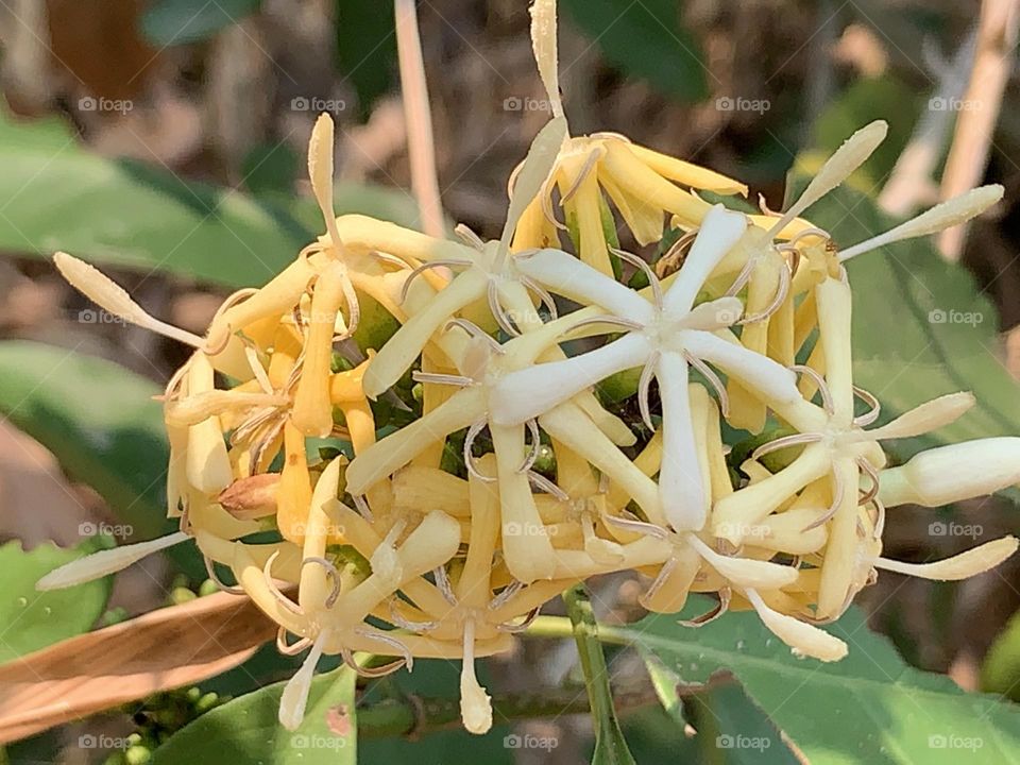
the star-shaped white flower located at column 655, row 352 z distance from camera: 0.117 m
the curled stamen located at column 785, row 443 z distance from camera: 0.119 m
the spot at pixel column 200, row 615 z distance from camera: 0.146 m
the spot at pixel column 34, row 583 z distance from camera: 0.164 m
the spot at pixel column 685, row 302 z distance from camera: 0.118 m
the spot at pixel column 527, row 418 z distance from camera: 0.113 m
